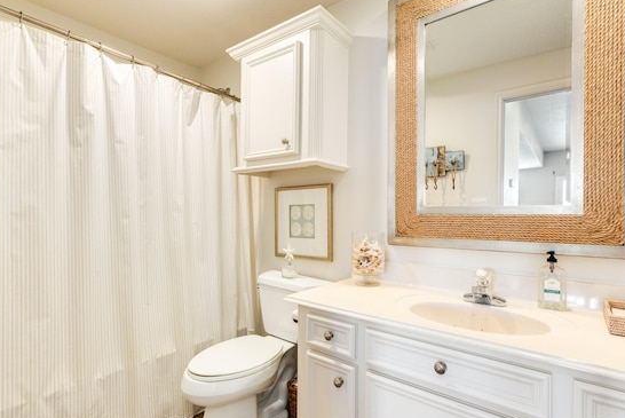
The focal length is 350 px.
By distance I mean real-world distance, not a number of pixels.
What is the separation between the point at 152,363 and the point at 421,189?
5.28 ft

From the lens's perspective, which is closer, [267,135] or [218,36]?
[267,135]

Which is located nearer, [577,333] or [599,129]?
[577,333]

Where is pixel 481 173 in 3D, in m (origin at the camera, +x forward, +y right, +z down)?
(1.42, 0.70, -0.15)

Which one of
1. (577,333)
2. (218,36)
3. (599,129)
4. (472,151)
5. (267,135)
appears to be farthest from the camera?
(218,36)

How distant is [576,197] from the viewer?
1.20m

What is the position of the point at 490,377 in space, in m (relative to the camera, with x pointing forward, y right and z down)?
(0.95, 0.50, 0.47)

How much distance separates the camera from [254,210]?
7.61 feet

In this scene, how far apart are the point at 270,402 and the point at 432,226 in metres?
1.31

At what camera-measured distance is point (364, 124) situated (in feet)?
5.71

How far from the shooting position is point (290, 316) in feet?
6.01

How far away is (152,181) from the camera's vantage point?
186 centimetres

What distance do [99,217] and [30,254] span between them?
0.30m

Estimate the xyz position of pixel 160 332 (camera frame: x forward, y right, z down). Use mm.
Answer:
(1854, -804, 658)

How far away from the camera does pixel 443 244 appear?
1.47 metres

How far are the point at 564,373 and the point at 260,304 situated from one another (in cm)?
162

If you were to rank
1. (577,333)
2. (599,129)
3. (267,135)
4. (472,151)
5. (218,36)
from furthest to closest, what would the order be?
1. (218,36)
2. (267,135)
3. (472,151)
4. (599,129)
5. (577,333)

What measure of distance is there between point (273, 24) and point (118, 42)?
1005mm

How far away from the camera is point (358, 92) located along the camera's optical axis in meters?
1.77

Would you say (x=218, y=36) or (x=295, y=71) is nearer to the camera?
(x=295, y=71)

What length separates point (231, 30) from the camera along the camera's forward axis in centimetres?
218

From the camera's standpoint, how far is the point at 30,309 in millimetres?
1447

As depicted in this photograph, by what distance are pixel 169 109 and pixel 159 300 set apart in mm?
1036
